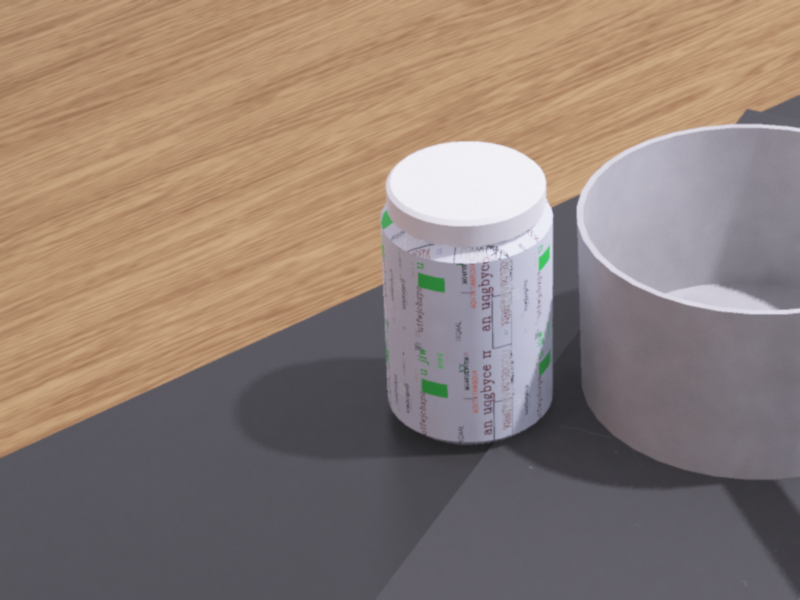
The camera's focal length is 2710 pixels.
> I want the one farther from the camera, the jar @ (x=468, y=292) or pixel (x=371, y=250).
Pixel (x=371, y=250)
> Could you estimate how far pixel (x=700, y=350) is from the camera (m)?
1.24 metres
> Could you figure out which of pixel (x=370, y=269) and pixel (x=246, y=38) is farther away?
Pixel (x=246, y=38)
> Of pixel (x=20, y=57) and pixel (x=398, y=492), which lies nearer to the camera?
Pixel (x=398, y=492)
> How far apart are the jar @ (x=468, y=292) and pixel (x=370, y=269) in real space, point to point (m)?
1.64 metres
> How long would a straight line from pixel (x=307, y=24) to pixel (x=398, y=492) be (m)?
2.12 metres
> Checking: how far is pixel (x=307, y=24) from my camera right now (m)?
3.34 metres
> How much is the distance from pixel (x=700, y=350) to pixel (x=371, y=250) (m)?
1.68 metres
